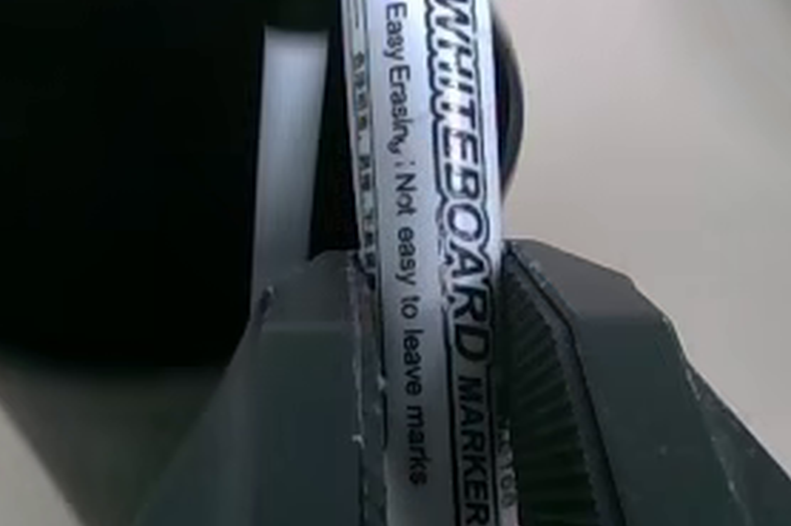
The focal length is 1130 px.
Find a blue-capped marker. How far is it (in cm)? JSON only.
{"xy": [411, 72], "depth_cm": 9.9}
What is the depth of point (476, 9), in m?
0.10
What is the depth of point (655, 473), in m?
0.07
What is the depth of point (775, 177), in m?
0.27
